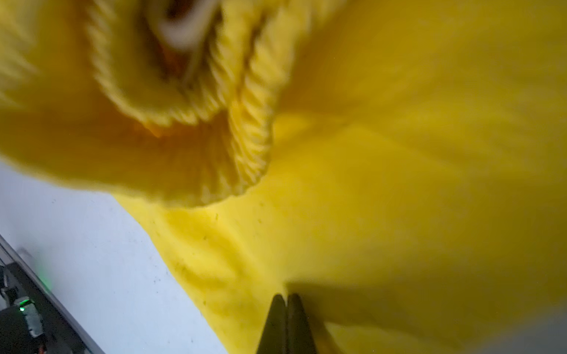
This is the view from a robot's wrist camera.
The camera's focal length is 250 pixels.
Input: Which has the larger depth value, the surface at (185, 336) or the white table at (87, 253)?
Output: the white table at (87, 253)
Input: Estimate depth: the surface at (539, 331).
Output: roughly 0.064 metres
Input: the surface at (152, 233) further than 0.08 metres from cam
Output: yes
